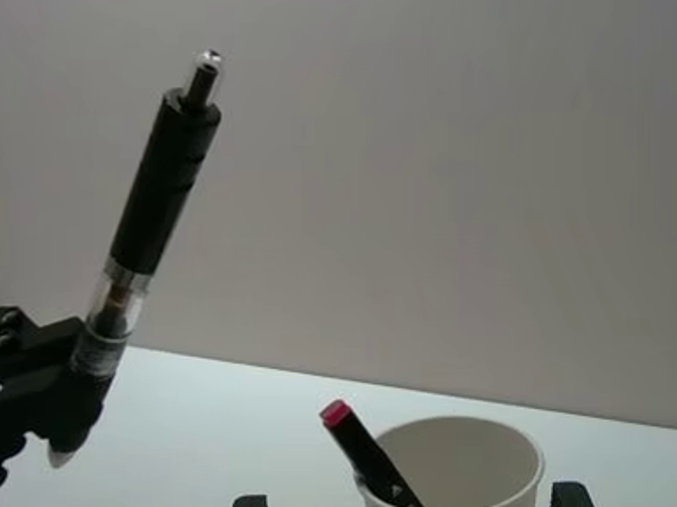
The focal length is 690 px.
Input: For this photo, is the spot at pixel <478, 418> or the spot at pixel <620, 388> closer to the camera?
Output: The spot at pixel <478, 418>.
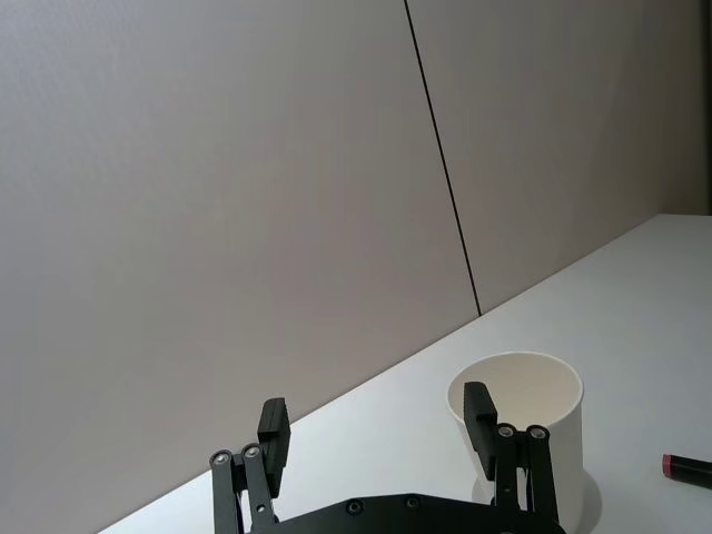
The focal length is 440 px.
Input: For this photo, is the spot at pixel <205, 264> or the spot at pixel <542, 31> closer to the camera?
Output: The spot at pixel <205, 264>.
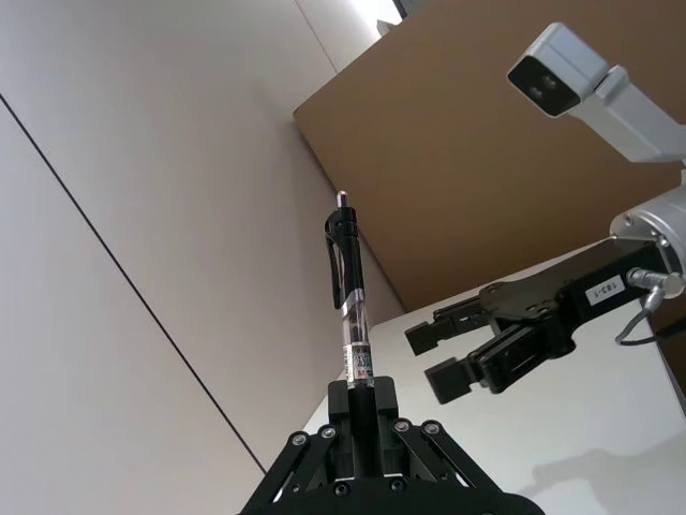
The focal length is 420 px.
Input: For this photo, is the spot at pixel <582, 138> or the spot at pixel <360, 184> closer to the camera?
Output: The spot at pixel <582, 138>.
